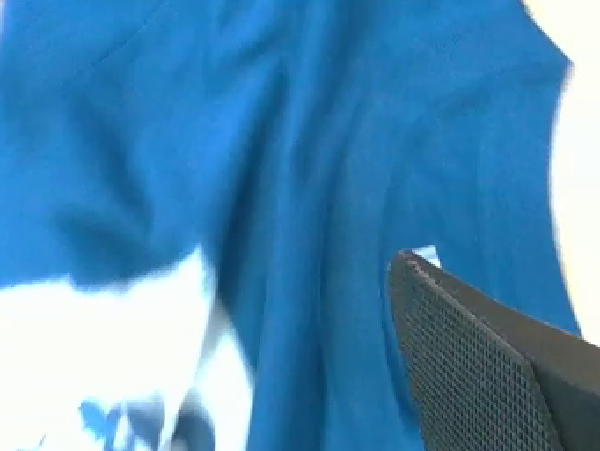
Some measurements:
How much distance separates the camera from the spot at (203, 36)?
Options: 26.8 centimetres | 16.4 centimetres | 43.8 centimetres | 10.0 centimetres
26.8 centimetres
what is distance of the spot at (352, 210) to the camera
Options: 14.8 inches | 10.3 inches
10.3 inches
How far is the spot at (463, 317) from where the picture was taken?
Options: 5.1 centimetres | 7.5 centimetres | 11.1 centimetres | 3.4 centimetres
11.1 centimetres
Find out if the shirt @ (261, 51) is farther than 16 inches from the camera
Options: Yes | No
No
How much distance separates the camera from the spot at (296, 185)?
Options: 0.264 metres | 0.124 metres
0.264 metres
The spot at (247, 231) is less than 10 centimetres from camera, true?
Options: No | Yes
No
